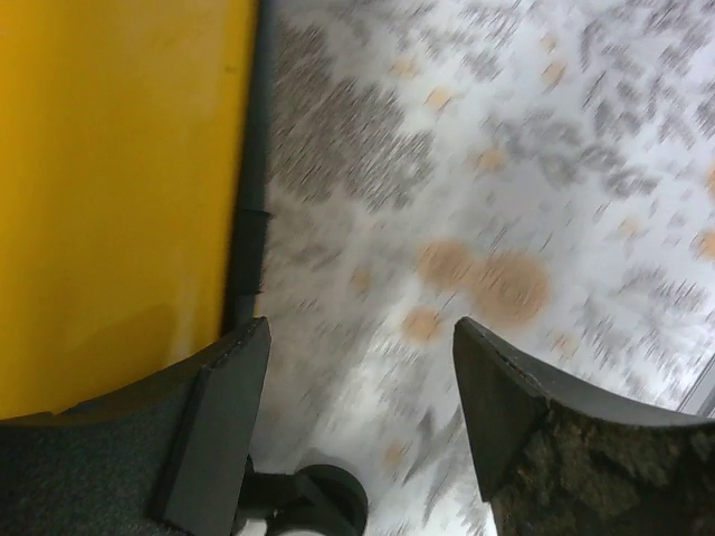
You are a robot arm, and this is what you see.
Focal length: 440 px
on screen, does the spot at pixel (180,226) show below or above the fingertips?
above
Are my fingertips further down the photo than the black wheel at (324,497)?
no
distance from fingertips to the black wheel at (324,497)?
0.133 m
